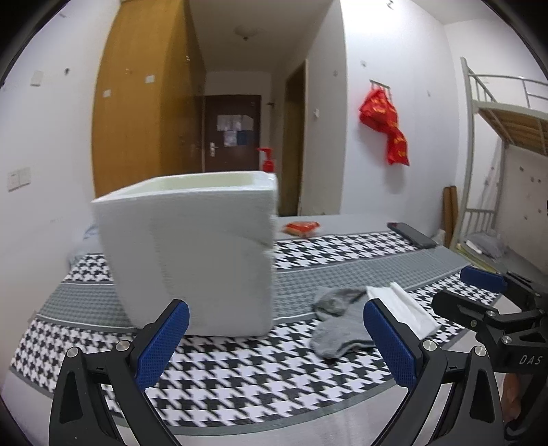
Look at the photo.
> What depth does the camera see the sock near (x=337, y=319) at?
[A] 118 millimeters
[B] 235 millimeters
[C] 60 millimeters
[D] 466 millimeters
B
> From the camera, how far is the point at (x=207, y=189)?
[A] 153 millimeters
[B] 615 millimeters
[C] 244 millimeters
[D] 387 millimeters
A
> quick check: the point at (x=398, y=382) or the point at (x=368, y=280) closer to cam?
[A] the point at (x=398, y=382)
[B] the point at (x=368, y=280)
A
